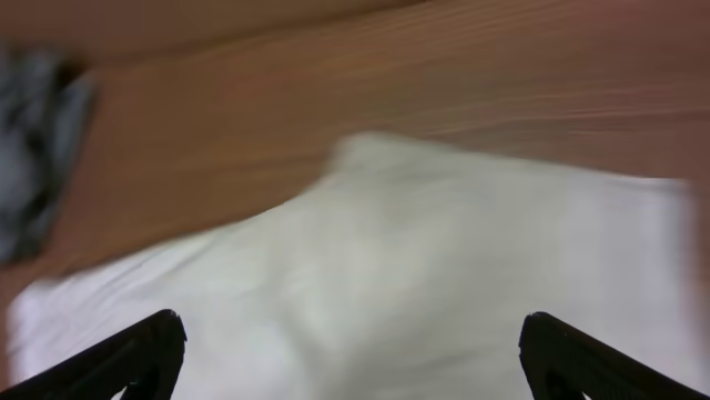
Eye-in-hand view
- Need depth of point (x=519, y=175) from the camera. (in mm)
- 305mm
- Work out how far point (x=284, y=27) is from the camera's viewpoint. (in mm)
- 413mm
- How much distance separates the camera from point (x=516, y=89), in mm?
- 330mm
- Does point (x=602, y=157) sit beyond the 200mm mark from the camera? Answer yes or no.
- yes
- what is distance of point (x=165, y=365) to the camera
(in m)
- 0.087m
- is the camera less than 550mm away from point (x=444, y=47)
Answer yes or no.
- yes
